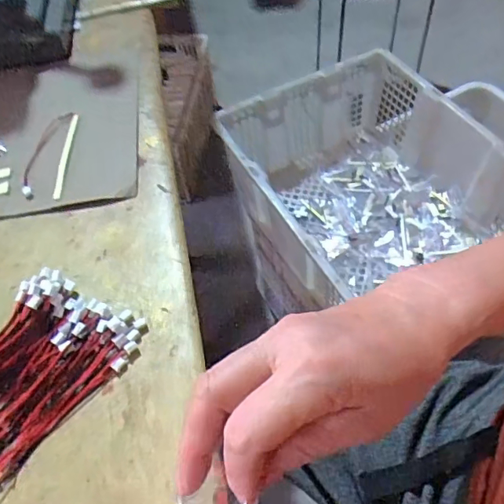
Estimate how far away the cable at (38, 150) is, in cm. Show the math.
Opposite edges: (73, 112), (53, 200)
Physical span: about 7.8 cm
Span in pixels = sqrt((73 - 53)^2 + (200 - 112)^2) = 90 px
Focal length: about 500 px
Distance = focal length * physical span / span in pixels = 500 * 7.8 / 90 = 43.3 cm
